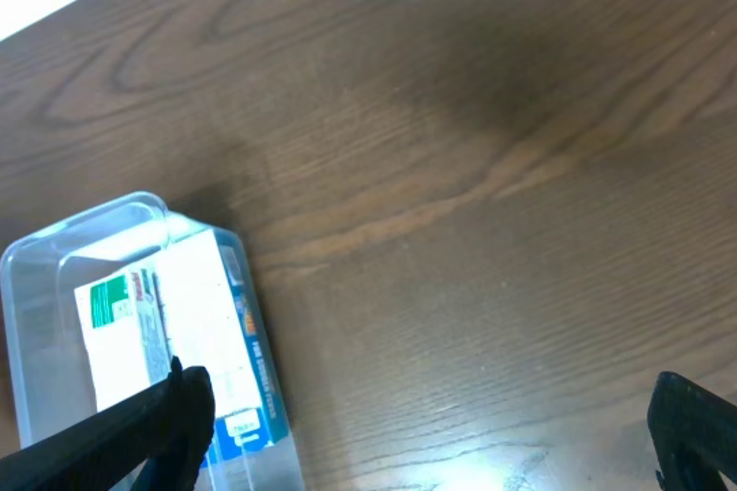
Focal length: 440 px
(1) What's the approach distance from the fingertips to the container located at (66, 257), in centimetres?
Solution: 21.3
(2) I'm aiming for the container: left or right from here?
Solution: left
